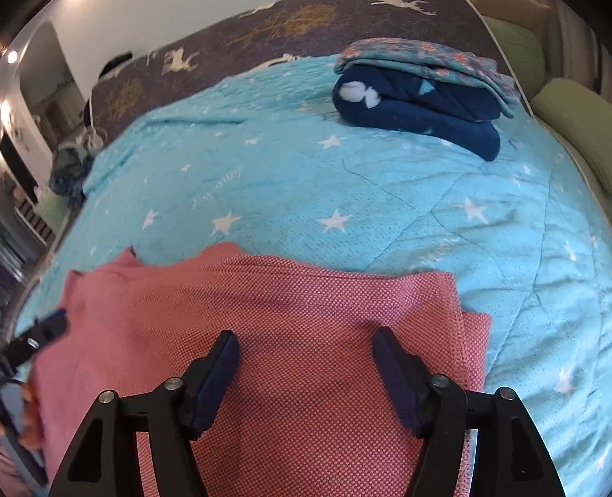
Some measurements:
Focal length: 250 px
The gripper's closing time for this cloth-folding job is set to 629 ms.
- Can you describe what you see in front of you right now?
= I'm looking at a bed-like surface with a light blue quilted cover printed with white stars. My two dark gripper fingers are over a reddish-pink textured cloth in the foreground, and a small stack of folded fabric sits farther back. Part of another black device and a hand are visible at the left edge.
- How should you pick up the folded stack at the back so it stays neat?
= Support it from underneath and keep it level so the layers don't slide or unfold.
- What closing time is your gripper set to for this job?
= 629 ms
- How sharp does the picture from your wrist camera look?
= It is somewhat soft, with the background at the left edge looking blurry.
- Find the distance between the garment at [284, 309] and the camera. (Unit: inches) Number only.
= 4.7
